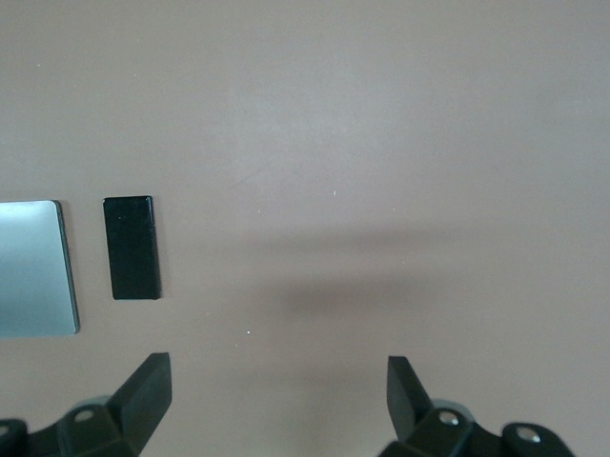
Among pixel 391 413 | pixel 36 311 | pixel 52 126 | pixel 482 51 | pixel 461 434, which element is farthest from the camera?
pixel 36 311

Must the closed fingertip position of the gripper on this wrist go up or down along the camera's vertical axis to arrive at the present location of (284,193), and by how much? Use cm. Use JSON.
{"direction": "up", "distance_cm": 11.2}

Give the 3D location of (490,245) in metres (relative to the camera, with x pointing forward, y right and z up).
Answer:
(0.537, 0.268, -0.022)

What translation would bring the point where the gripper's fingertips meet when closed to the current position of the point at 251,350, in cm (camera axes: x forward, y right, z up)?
(41.1, -7.7, -12.9)

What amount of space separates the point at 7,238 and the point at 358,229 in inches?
20.93

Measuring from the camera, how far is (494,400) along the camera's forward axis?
1.874 ft

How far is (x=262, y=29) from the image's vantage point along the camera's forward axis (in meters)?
0.507

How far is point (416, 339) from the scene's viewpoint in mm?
562

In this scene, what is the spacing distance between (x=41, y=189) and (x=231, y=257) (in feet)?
0.997

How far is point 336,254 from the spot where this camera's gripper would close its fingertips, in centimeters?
38.8

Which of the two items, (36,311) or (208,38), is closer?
(208,38)

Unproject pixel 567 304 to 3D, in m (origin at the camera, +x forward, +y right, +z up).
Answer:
(0.545, 0.389, -0.111)

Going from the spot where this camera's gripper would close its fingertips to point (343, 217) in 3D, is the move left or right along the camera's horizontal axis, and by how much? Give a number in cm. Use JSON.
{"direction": "right", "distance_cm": 6.3}

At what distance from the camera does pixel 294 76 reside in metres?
0.514

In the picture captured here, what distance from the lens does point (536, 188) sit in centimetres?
52.3

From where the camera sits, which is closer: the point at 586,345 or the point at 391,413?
the point at 391,413

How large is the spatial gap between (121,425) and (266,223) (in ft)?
1.433

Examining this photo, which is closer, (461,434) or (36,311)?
(461,434)

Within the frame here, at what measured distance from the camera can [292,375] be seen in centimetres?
57.8

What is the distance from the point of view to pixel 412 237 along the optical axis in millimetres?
540

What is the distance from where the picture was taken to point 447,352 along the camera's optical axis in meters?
0.563

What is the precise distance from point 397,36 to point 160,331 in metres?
0.558

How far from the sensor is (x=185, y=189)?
54.2 centimetres

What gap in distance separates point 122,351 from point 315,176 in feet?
1.357

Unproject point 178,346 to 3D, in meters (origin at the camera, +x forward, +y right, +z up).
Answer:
(0.579, -0.203, -0.183)

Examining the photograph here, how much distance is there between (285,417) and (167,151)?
1.482 feet

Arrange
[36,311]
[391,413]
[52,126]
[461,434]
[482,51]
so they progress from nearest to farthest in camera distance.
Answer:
1. [461,434]
2. [391,413]
3. [482,51]
4. [52,126]
5. [36,311]
